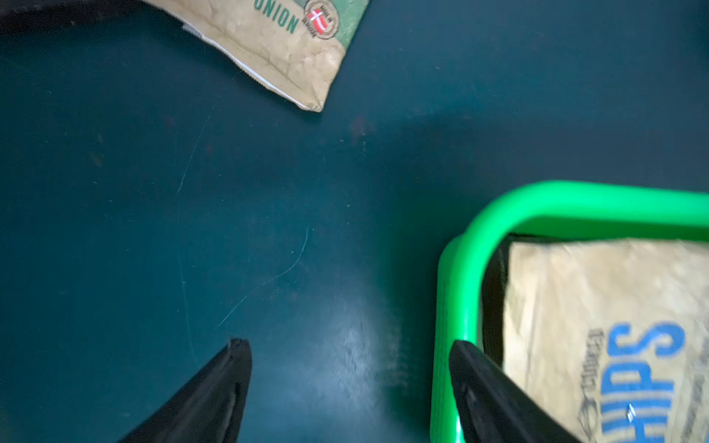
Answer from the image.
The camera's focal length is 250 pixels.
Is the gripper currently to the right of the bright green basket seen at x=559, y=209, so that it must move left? no
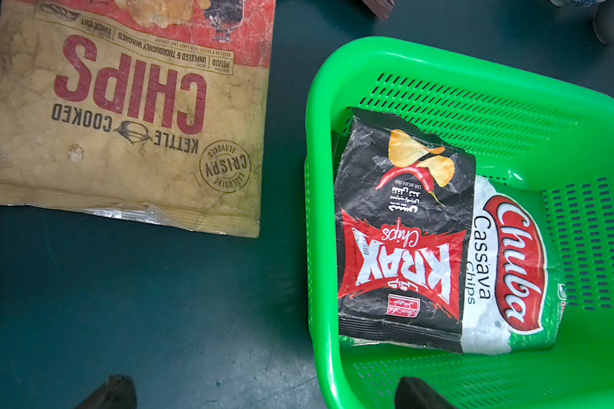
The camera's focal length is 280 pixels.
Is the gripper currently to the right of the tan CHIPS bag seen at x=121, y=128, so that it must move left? yes
